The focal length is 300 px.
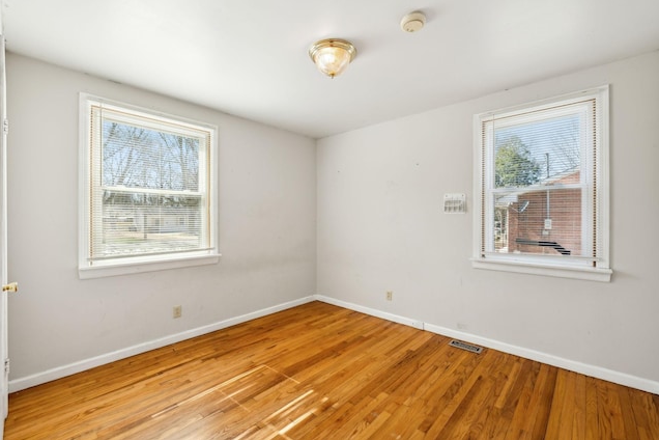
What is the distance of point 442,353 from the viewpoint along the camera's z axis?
287cm

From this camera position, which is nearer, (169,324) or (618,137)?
(618,137)

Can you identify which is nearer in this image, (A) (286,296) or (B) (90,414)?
(B) (90,414)

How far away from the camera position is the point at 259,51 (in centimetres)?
220

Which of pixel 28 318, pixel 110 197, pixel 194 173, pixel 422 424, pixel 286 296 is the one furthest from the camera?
pixel 286 296

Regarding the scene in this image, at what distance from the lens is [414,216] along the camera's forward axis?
3531mm

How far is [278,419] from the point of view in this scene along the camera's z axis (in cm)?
194

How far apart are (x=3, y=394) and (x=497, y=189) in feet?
13.3

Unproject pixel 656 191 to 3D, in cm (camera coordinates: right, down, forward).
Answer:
(243, -21, 222)

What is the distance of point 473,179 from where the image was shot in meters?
3.08

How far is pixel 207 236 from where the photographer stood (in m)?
3.40

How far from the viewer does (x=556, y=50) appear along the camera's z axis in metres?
2.18

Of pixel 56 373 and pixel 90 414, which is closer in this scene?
pixel 90 414

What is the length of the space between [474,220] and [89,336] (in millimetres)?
3706

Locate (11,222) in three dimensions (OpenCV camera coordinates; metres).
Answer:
(-2.34, 0.02, 2.20)

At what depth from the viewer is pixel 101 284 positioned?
260 cm

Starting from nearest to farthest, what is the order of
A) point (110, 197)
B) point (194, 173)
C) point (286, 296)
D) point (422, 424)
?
point (422, 424)
point (110, 197)
point (194, 173)
point (286, 296)

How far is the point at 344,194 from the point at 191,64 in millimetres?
2463

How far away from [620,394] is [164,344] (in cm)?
388

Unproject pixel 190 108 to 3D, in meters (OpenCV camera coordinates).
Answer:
(-1.50, -1.20, 3.20)

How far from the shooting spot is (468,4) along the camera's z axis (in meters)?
1.71

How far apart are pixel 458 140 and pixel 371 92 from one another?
107cm

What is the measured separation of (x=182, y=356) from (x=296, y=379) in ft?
3.84
